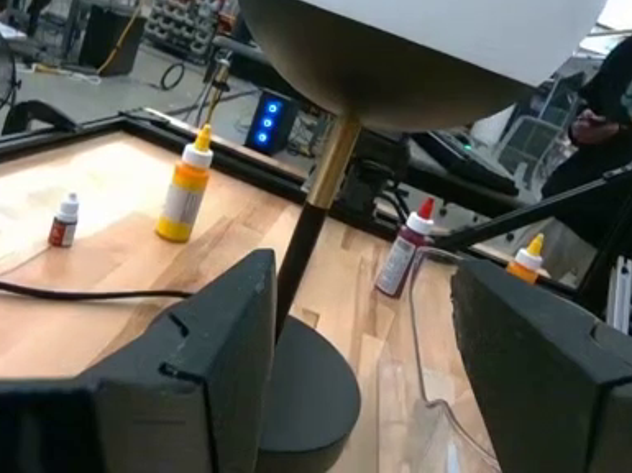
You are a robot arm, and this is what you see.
- Should you shift left or right to be lined up with the small bottle at <63, 225>?
- Left
- What's the along-axis gap between the gripper tips and the small bottle at <63, 225>?
- 34.1 cm
